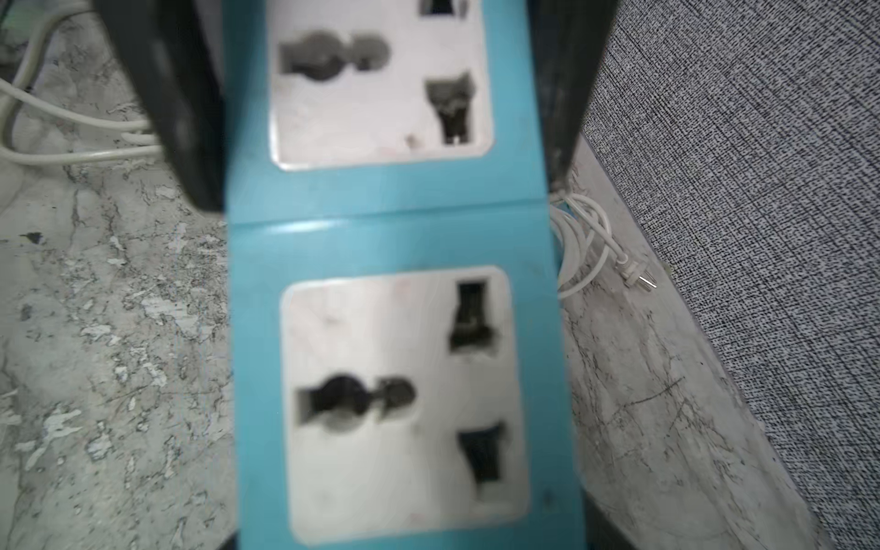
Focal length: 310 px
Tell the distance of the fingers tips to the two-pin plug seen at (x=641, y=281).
441 millimeters.
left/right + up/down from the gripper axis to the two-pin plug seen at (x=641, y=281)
287 millimeters to the right, 118 millimeters down.
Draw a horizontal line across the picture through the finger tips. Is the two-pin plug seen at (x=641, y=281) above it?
Yes.
